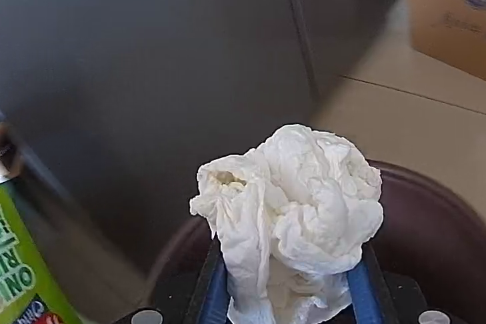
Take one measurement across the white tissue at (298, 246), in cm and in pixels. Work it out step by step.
Actual size ≈ 4.2 cm
Opposite edges: (228, 271), (382, 217)
Apparent size = √((382 − 228)² + (271 − 217)²) = 163 px
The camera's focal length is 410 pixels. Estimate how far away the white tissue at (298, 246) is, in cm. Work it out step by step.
Distance = focal length × actual size ÷ apparent size = 410 × 4.2 ÷ 163 = 10.6 cm
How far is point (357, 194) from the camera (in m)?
0.109
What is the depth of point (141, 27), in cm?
38.1
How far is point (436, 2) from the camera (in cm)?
73.1
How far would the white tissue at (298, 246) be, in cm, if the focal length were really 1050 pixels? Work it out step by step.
Distance = focal length × actual size ÷ apparent size = 1050 × 4.2 ÷ 163 = 27.1 cm
